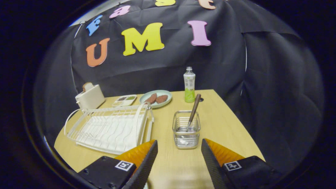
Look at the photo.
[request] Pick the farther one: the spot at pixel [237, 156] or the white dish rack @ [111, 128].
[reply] the white dish rack @ [111, 128]
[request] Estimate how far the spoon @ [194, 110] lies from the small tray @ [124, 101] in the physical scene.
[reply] 51.9 cm
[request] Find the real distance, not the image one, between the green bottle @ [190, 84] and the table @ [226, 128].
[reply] 28.9 cm
